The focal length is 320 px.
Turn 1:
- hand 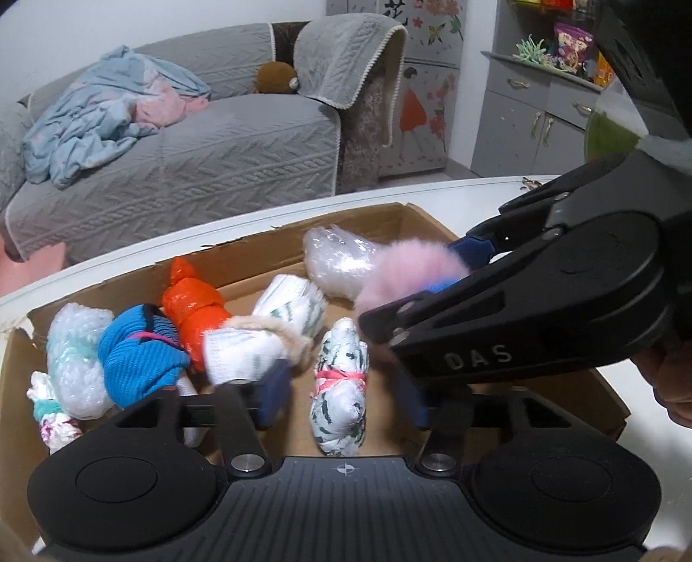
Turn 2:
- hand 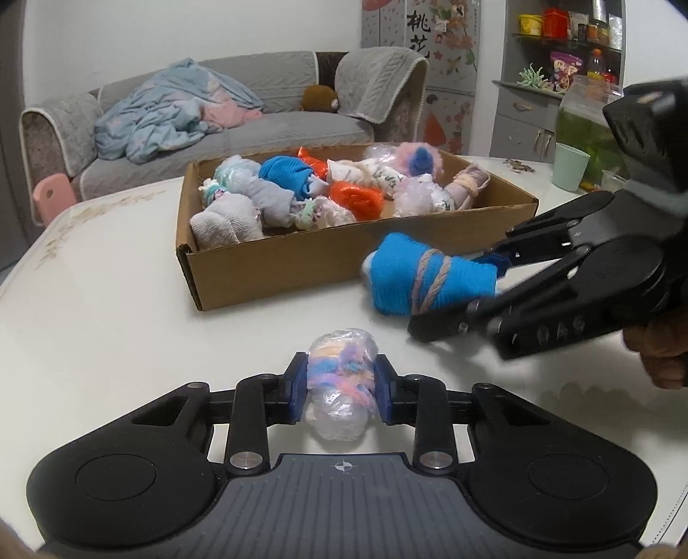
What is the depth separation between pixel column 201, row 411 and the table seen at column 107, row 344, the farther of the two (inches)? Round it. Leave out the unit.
4
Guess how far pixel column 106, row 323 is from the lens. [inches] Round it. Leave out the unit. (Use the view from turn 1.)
6
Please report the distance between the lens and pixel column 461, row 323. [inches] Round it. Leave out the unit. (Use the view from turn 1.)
3
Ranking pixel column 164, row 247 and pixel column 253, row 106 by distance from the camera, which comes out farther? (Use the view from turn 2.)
pixel column 253, row 106
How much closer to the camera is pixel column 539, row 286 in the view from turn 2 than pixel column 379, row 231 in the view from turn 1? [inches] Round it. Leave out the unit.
5
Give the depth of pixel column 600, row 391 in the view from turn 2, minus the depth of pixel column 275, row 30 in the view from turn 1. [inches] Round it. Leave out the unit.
-35
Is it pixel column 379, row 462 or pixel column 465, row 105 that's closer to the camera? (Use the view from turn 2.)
pixel column 379, row 462
